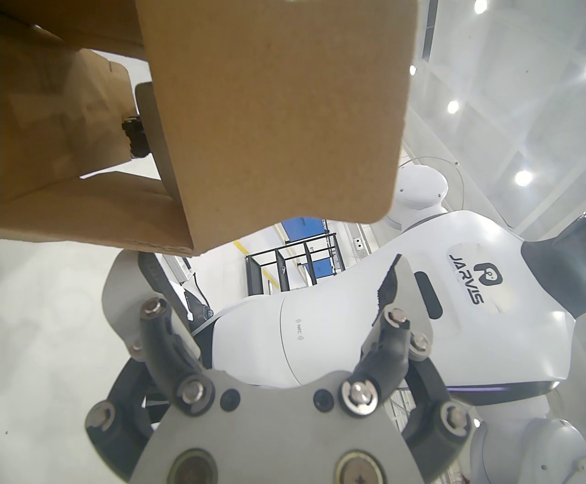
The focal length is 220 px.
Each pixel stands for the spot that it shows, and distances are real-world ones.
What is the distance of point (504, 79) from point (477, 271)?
4.324 m

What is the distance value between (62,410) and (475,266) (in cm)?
53.1

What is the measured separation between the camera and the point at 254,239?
10.427 ft

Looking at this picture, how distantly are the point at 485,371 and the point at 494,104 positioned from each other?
449.9cm

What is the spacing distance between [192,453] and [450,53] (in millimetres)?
5125

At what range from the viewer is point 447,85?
11.208 ft

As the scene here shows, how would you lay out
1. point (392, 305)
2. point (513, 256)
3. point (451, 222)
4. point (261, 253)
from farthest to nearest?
point (261, 253), point (451, 222), point (513, 256), point (392, 305)

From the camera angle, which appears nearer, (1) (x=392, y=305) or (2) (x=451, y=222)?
(1) (x=392, y=305)

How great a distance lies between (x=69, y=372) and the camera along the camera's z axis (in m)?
0.239

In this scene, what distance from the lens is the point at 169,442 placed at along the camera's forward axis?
4.7cm

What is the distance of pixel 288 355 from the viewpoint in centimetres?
41.5

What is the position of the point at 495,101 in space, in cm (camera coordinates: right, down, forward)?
(312.6, -208.8, 287.6)

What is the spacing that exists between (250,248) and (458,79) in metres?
4.215

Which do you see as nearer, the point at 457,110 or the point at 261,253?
the point at 261,253

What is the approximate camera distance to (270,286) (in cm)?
309.9

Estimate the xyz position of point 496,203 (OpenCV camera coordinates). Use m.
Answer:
(3.639, -0.711, 3.458)

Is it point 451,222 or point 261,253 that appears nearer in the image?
point 451,222

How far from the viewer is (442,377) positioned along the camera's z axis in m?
0.285

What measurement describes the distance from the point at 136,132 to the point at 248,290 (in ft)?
7.922

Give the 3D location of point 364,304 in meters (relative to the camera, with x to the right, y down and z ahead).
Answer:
(0.145, 0.100, 0.374)

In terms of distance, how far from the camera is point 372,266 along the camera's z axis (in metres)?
0.397

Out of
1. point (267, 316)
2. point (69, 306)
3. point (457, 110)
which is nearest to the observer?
point (69, 306)

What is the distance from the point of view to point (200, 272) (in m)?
1.647
